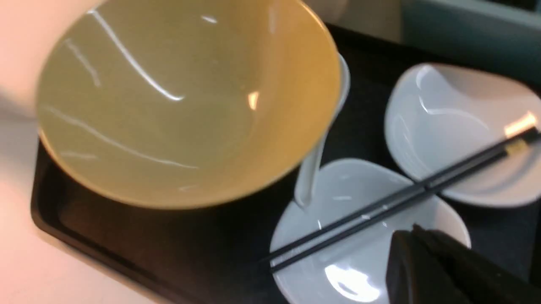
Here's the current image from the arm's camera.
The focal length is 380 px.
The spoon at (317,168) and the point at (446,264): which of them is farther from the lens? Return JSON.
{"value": "spoon at (317,168)"}
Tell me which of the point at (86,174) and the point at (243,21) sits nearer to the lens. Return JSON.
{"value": "point at (86,174)"}
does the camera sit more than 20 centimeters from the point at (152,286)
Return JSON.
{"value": true}
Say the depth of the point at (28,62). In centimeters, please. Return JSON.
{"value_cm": 34.8}
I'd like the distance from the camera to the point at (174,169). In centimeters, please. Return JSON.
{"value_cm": 31.7}
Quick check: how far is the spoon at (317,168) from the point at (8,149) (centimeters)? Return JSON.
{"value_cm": 28.0}
